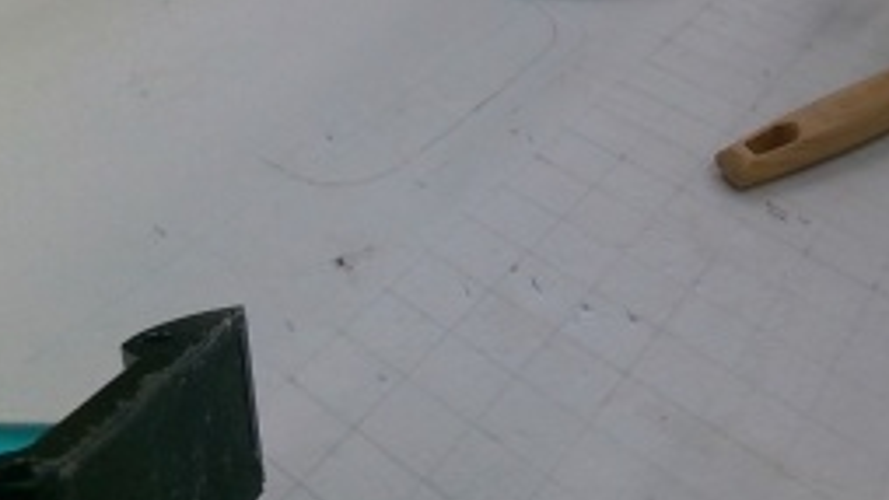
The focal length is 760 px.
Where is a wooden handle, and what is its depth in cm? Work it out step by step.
Location: (869, 106)
Opposite edges: (835, 92), (860, 146)
Apparent size = sqrt((860 - 835)^2 + (146 - 92)^2) = 60 px
Actual size ≈ 2.2 cm
Depth = focal length * actual size / apparent size = 760 * 2.2 / 60 = 27.9 cm
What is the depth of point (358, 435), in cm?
19.2
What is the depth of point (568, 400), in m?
0.204
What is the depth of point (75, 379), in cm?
19.5
